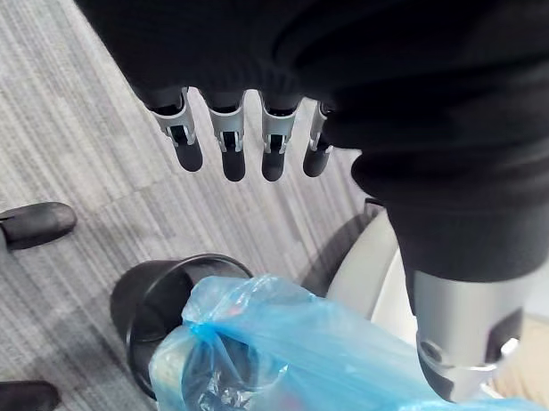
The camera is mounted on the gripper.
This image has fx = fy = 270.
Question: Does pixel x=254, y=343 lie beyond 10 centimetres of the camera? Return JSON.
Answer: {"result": true}

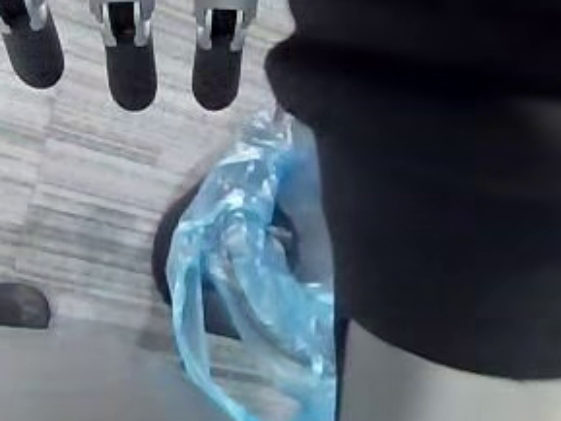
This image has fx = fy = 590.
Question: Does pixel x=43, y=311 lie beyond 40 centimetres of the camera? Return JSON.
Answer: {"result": true}

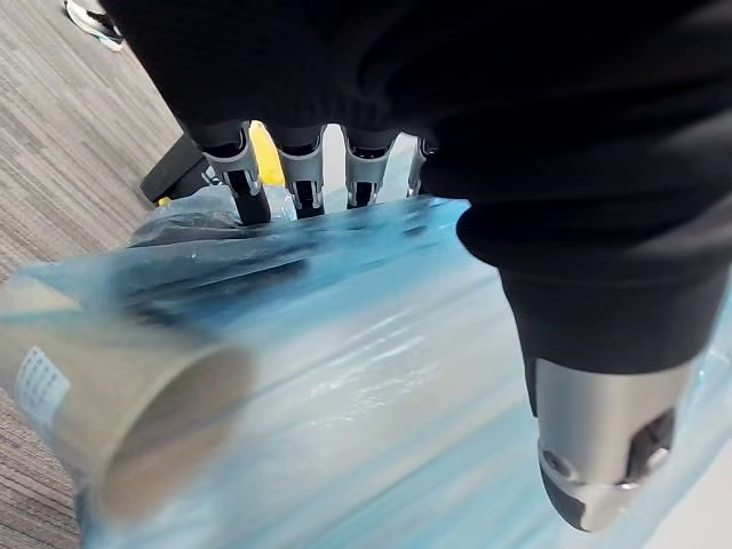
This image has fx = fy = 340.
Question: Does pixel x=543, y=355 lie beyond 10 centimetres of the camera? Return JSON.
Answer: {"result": false}

